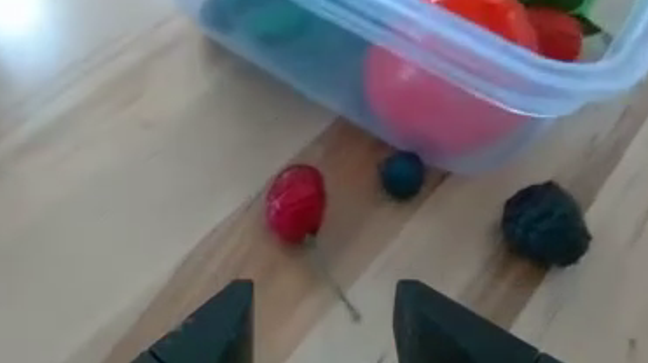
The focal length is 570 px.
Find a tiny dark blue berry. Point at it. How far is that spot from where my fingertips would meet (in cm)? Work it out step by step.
Where the fingertips would meet: at (336, 311), depth ≈ 11.0 cm
Tiny dark blue berry: at (400, 173), depth ≈ 18.3 cm
Forward = object depth − fingertip depth = 18.3 − 11.0 = 7.3 cm
Right of the fingertips ≈ 2.8 cm
Down from the fingertips ≈ -3.2 cm
Total distance = √(forward² + right² + down²) = √(7.3² + 2.8² + (-3.2)²) = 8.4 cm
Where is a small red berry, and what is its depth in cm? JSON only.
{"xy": [294, 205], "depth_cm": 16.7}
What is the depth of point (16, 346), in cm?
15.2
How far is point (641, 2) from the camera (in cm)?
14.4
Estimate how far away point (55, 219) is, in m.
0.173
